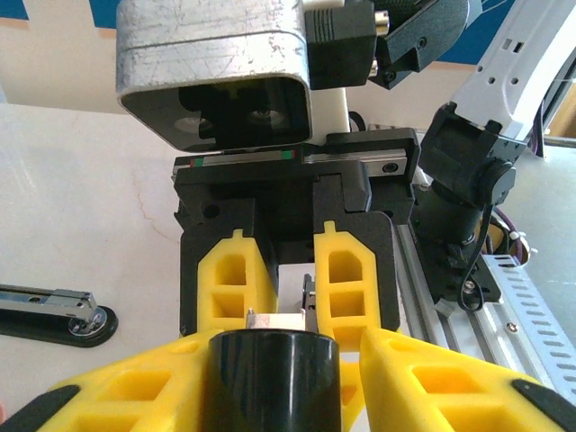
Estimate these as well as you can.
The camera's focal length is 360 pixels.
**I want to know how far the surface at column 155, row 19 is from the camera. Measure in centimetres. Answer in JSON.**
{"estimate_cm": 7.3}

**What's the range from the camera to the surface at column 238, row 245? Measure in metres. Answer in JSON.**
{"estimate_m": 0.119}

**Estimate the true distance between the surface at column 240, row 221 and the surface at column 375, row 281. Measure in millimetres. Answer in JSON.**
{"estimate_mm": 49}

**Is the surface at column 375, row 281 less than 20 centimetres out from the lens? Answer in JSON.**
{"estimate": true}

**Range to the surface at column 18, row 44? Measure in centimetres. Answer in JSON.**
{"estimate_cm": 61.8}

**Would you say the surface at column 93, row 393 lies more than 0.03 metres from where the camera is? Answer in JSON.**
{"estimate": true}

